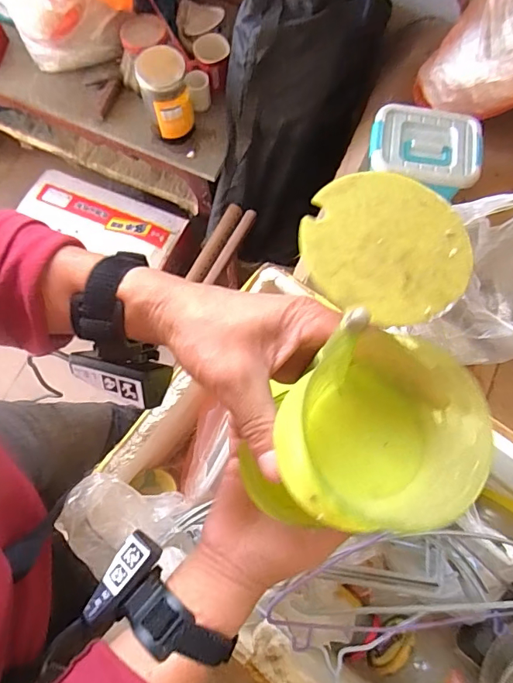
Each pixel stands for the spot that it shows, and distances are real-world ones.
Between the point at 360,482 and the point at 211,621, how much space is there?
0.183 m

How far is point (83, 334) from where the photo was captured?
29.4 centimetres

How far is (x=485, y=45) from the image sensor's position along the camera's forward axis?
76.4 centimetres

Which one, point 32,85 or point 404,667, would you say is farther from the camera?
point 32,85

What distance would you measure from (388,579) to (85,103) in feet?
3.603

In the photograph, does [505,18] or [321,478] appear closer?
[321,478]

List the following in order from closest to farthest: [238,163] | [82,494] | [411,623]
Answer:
[82,494] < [411,623] < [238,163]

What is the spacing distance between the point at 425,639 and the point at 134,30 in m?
1.168

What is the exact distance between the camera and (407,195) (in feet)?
0.762

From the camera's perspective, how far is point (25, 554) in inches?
14.99

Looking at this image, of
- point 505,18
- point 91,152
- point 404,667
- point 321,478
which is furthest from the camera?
point 91,152

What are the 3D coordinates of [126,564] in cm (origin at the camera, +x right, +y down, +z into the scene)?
(-9.9, 17.1, 35.2)

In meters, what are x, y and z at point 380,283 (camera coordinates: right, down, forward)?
(0.057, -0.027, 0.212)

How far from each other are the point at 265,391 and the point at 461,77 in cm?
82.7

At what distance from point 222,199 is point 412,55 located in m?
0.537

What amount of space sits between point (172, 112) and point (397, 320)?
34.14 inches

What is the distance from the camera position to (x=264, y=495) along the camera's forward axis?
29.5cm

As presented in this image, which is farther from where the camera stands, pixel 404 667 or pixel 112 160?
pixel 112 160

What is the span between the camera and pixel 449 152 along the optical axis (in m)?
0.811

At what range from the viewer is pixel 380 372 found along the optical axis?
0.239 metres

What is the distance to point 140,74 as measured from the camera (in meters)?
0.875

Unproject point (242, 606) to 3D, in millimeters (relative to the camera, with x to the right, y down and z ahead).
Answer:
(-11, 197, 341)

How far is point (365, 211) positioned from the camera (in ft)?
0.741
